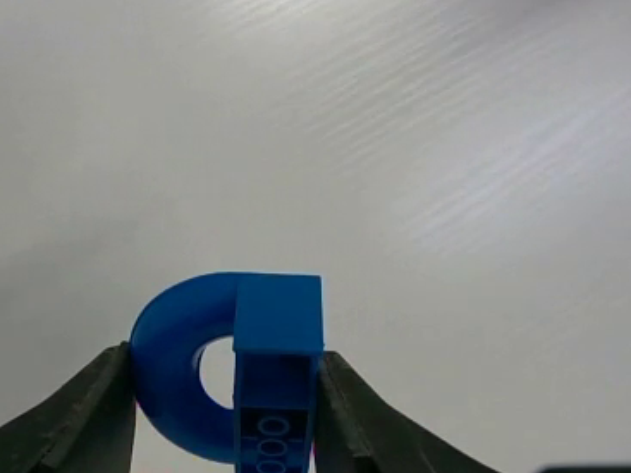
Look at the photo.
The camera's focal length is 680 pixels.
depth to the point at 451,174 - 26.6 centimetres
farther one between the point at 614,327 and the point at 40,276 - the point at 614,327
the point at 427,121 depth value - 25.7 centimetres
